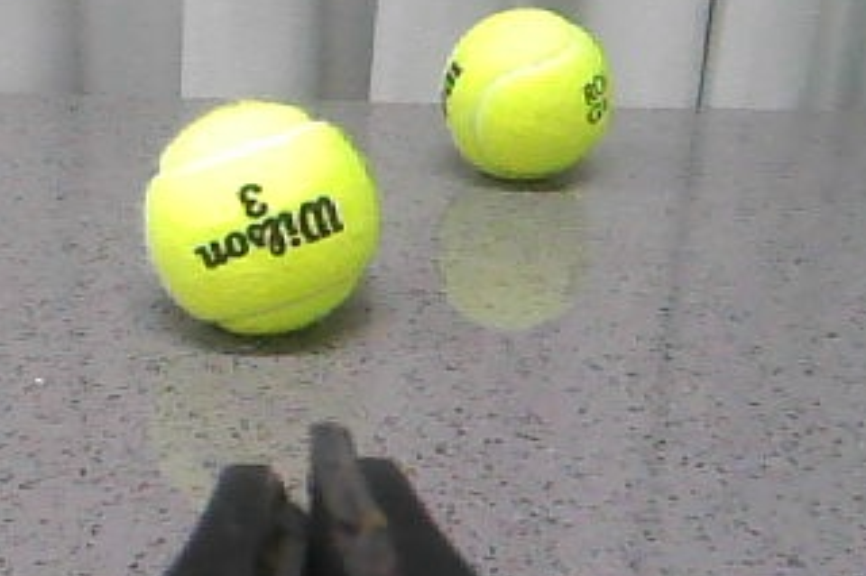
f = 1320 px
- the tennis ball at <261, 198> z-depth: 37.3 centimeters
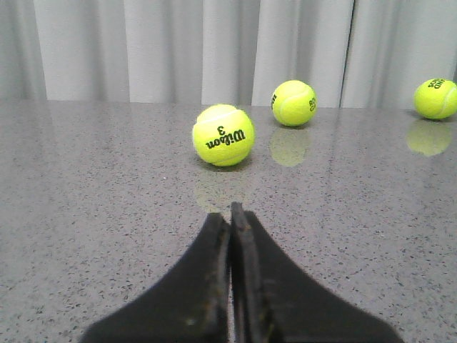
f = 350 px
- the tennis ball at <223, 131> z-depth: 36.9 centimeters
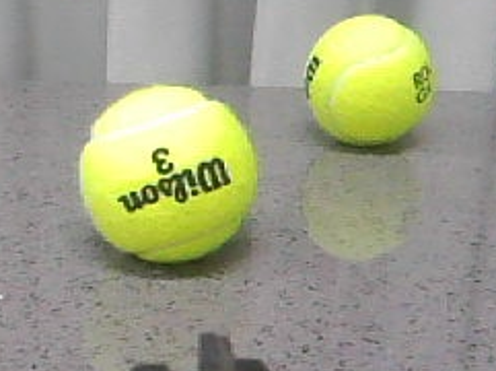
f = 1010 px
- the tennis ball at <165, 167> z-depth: 37.3 centimeters
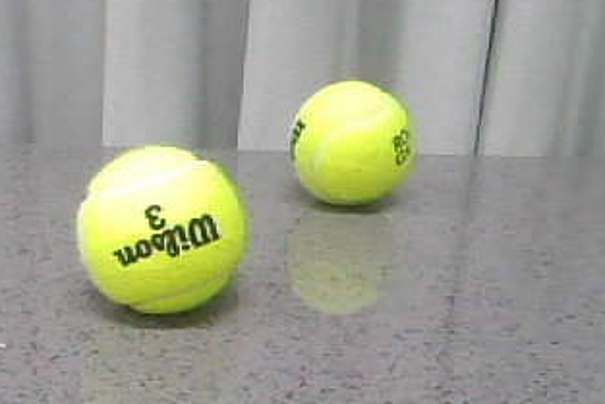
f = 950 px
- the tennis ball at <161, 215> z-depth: 37.1 centimeters
